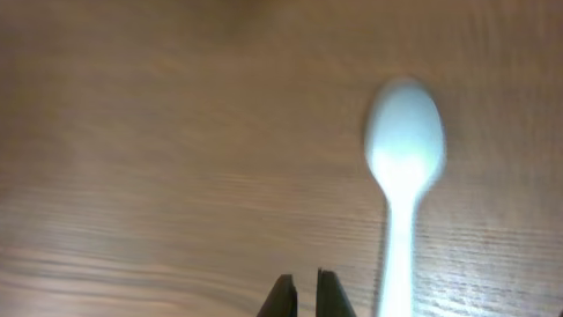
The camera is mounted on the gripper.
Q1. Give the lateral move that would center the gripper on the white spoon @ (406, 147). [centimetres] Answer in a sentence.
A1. To be in line with the white spoon @ (406, 147), the fingertips should slide 5.1 centimetres to the right.

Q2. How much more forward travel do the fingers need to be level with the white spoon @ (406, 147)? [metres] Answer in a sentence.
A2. The forward offset of the white spoon @ (406, 147) from the gripper's fingertips along the gripper's axis is 0.089 metres.

